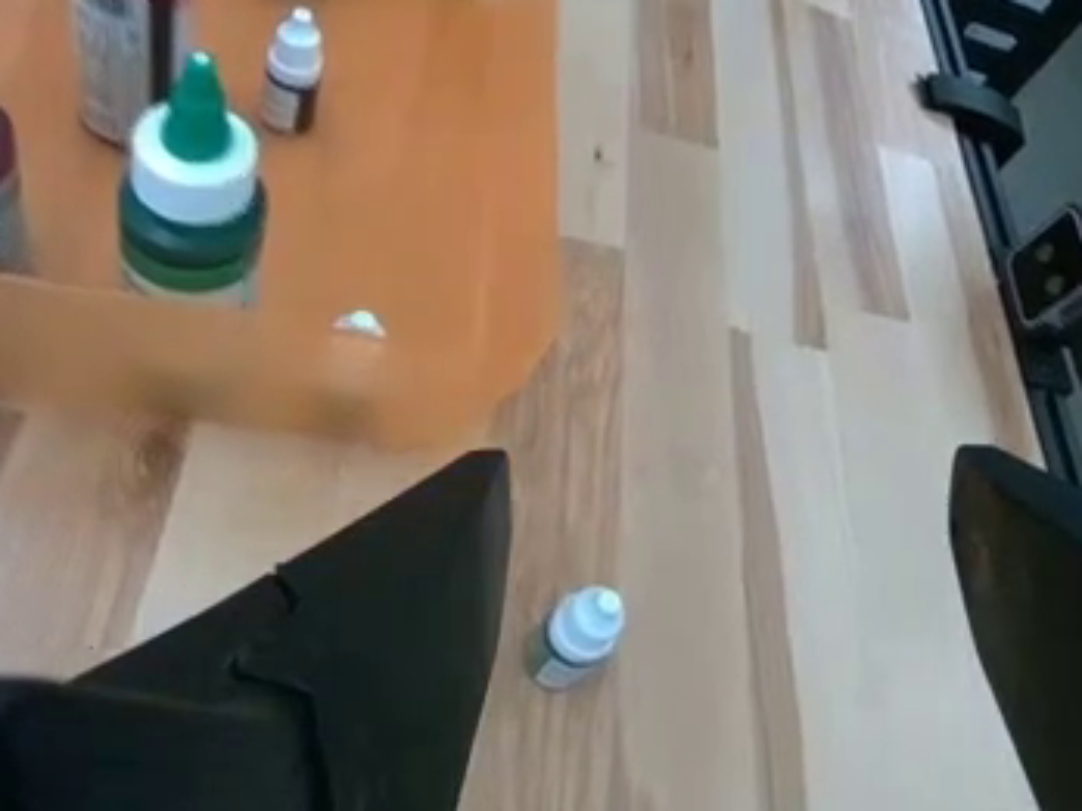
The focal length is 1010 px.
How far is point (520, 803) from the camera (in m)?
0.27
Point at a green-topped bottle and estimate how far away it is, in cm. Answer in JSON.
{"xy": [194, 194], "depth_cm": 23.1}
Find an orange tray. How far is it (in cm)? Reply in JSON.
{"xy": [415, 184], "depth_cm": 38.1}
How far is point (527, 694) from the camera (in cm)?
28.8
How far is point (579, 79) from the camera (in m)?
0.45
